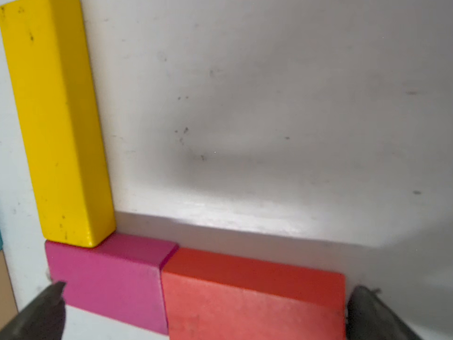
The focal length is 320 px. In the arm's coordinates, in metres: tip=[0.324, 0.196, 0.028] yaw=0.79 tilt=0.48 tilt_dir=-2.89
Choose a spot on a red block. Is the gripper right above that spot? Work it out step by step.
Red block: pixel (257, 313)
Going straight down, the gripper lands at: (226, 280)
Error right in the picture ≈ 0.011 m
Error up in the picture ≈ -0.007 m
Picture right, in the arm's axes = (cos(yaw), sin(yaw)) = (cos(0.79), sin(0.79)) = (0.704, 0.710)
Picture up, in the arm's axes = (-sin(yaw), cos(yaw)) = (-0.710, 0.704)
Move = error right × picture right + error up × picture up = 0.011 × (0.704, 0.710) + (-0.007) × (-0.710, 0.704) = (0.013, 0.003) m
Target = tip + move = (0.324, 0.196) + (0.013, 0.003) = (0.337, 0.199) m
Distance to move = √(0.013² + 0.003²) = 0.013 m
Lined up (within 0.02 m)? 0.013 < 0.02, so yes
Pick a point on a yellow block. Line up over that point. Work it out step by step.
Yellow block: pixel (42, 24)
Going straight down, the gripper lands at: (226, 280)
Error right in the picture ≈ -0.066 m
Error up in the picture ≈ 0.078 m
Picture right, in the arm's axes = (cos(yaw), sin(yaw)) = (cos(0.79), sin(0.79)) = (0.704, 0.710)
Picture up, in the arm's axes = (-sin(yaw), cos(yaw)) = (-0.710, 0.704)
Move = error right × picture right + error up × picture up = -0.066 × (0.704, 0.710) + 0.078 × (-0.710, 0.704) = (-0.102, 0.008) m
Target = tip + move = (0.324, 0.196) + (-0.102, 0.008) = (0.222, 0.204) m
Distance to move = √((-0.102)² + 0.008²) = 0.102 m
Lined up before the move (within 0.02 m)? 0.102 ≥ 0.02, so no
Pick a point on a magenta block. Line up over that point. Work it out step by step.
Magenta block: pixel (110, 274)
Going straight down, the gripper lands at: (226, 280)
Error right in the picture ≈ -0.047 m
Error up in the picture ≈ -0.010 m
Picture right, in the arm's axes = (cos(yaw), sin(yaw)) = (cos(0.79), sin(0.79)) = (0.704, 0.710)
Picture up, in the arm's axes = (-sin(yaw), cos(yaw)) = (-0.710, 0.704)
Move = error right × picture right + error up × picture up = -0.047 × (0.704, 0.710) + (-0.010) × (-0.710, 0.704) = (-0.026, -0.040) m
Target = tip + move = (0.324, 0.196) + (-0.026, -0.040) = (0.298, 0.156) m
Distance to move = √((-0.026)² + (-0.040)²) = 0.048 m
Lined up before the move (within 0.02 m)? 0.048 ≥ 0.02, so no
